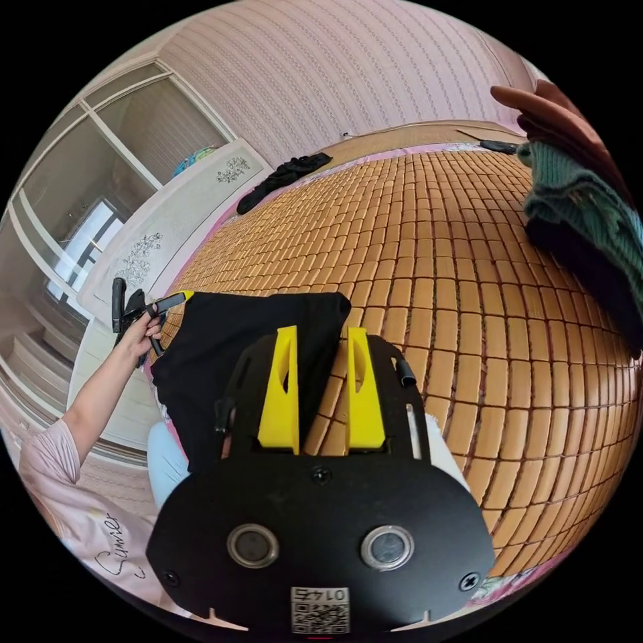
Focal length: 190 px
lens-to-surface at (356, 314) distance - 10.3 inches
viewer distance to the surface at (380, 281) - 10.5 inches
the surface at (337, 341) distance from viewpoint - 9.9 inches
measured depth of the surface at (265, 286) - 17.2 inches
distance from the surface at (356, 314) to the surface at (167, 258) - 64.5 inches
the surface at (261, 173) observed depth - 65.9 inches
